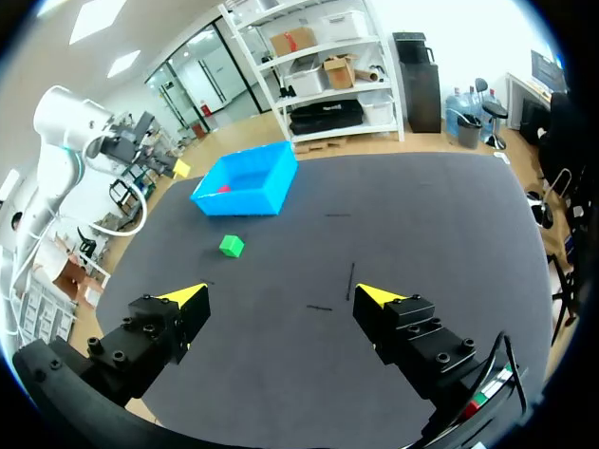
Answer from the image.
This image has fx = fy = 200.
**Question:** Need to know how much deeper point (318, 65) is than the whole cube located at (231, 246). Answer in meters. Just the number.
**Answer:** 0.956

**Question:** Checking: how far is point (340, 133) from my camera right now, in meters? Just the number.
**Answer:** 1.696

**Question:** Estimate depth: the box located at (244, 192). Answer in meters. Just the number.
**Answer:** 0.365

